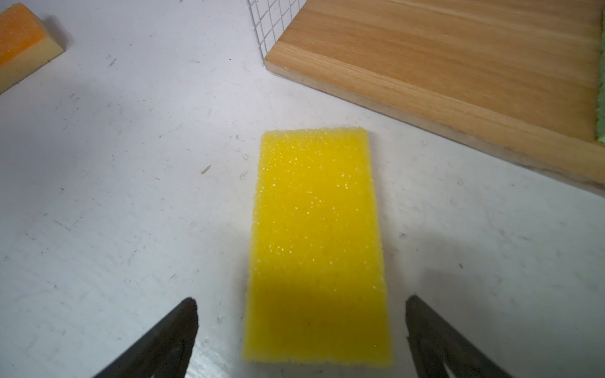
If I flick the pale brown board @ column 482, row 71 sideways toward whichever left-or-right border of the image is closest, does it go left or right?
1: left
2: right
2: right
The pale brown board @ column 482, row 71 sits toward which compass direction, east or west, if this photo was taken with the camera level and looking north?
1: west
2: east
2: east
